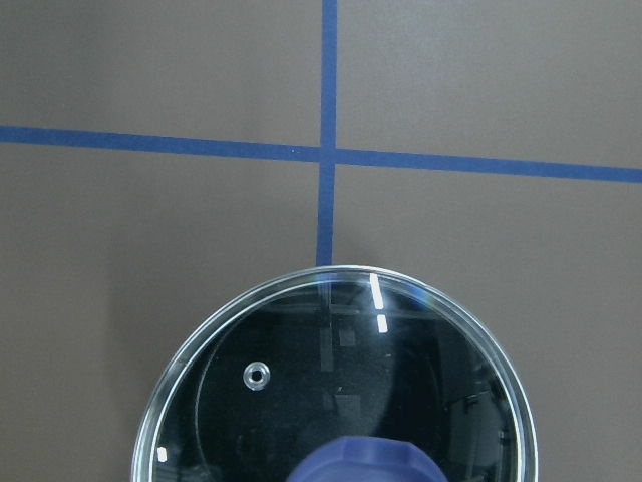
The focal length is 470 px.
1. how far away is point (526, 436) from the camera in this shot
21.2 centimetres
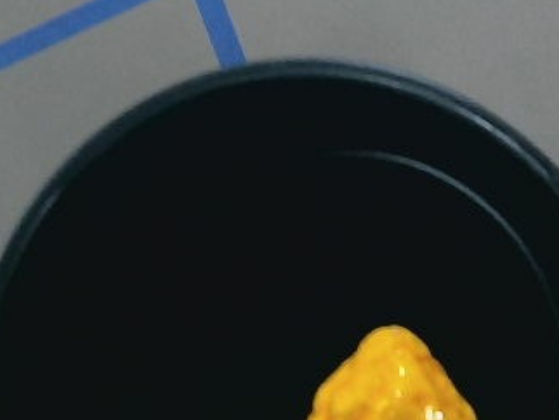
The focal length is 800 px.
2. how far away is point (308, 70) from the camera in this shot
20.2 centimetres
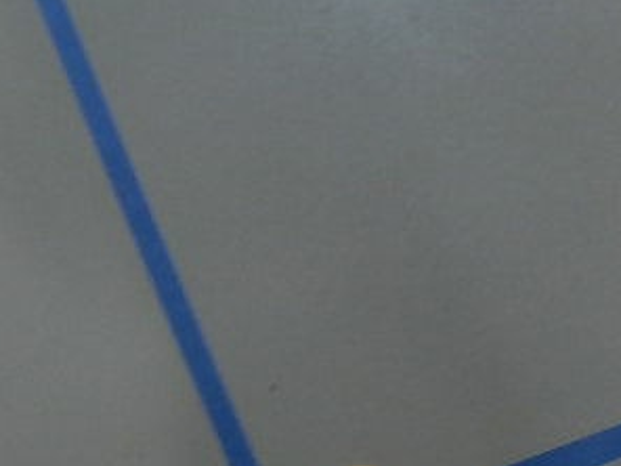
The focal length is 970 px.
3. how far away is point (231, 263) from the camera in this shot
33.2 centimetres
